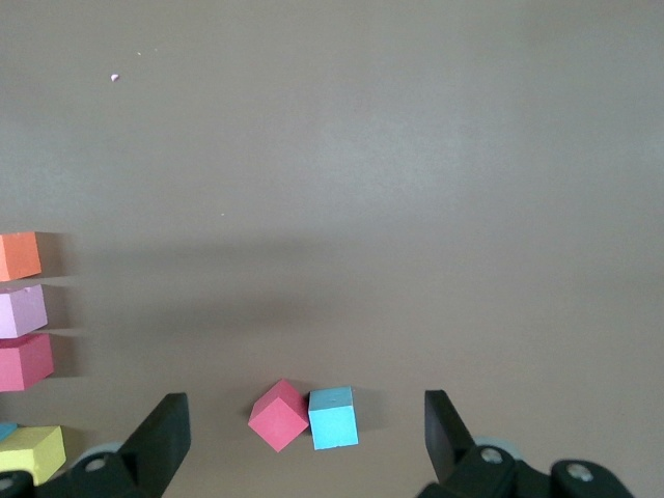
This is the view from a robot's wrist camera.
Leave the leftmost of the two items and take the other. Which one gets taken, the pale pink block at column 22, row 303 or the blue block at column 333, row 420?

The blue block.

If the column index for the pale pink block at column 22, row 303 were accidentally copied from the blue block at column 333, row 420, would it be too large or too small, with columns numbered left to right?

Too large.

